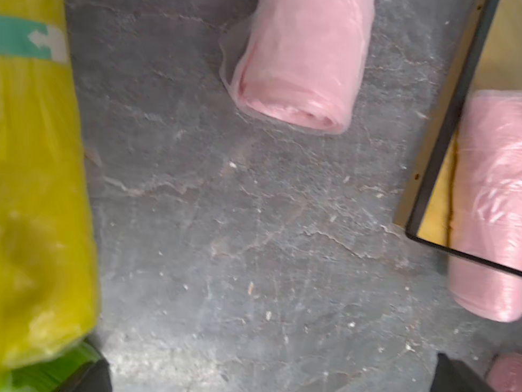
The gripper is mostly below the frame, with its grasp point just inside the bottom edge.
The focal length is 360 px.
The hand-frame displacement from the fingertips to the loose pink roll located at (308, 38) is 18mm right, 71mm up and 95mm forward.
